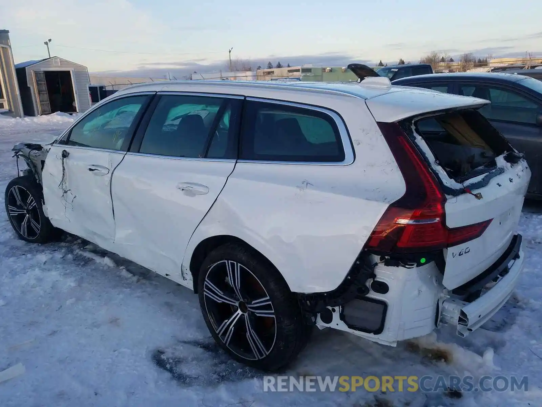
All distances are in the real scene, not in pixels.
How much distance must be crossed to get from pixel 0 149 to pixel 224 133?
1132 centimetres

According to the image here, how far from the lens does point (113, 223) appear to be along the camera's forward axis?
136 inches

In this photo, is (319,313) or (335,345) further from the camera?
(335,345)

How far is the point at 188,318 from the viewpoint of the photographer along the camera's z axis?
3.29 meters

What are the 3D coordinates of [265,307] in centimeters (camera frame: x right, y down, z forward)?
(-4, 63, 250)

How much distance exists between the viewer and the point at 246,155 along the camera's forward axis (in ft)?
8.59

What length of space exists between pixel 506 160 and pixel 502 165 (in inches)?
5.4

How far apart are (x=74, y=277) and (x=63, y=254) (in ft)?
2.00

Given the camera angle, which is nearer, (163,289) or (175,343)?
(175,343)

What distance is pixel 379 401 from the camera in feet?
8.13

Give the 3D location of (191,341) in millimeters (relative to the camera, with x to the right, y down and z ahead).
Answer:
(-578, 1008, 3021)

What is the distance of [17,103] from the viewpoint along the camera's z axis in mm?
20000

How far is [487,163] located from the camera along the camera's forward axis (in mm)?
2688

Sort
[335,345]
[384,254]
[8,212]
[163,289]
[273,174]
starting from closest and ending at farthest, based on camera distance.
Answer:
[384,254] → [273,174] → [335,345] → [163,289] → [8,212]

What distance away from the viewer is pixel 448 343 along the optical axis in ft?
9.51

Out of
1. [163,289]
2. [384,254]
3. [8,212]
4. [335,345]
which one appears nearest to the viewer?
[384,254]

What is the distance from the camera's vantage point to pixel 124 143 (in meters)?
3.40

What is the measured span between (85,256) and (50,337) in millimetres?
1446

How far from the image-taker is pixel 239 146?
2668 mm

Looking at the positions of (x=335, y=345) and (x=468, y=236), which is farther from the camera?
(x=335, y=345)

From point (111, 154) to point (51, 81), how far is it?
77.6 ft

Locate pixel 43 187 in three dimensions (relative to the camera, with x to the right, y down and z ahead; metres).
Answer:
(-2.34, -0.17, 4.25)

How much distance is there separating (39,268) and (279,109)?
303 cm
